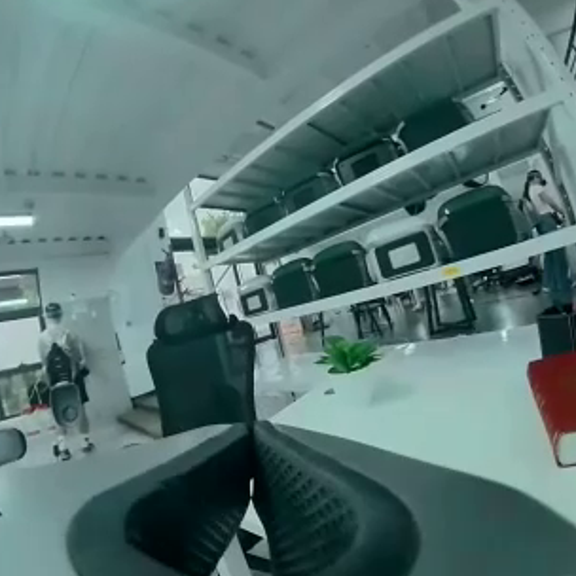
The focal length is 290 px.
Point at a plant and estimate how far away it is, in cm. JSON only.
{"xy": [343, 357], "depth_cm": 65.4}
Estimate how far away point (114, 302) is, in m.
4.496
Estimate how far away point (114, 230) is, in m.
4.354
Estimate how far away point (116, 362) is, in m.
3.986
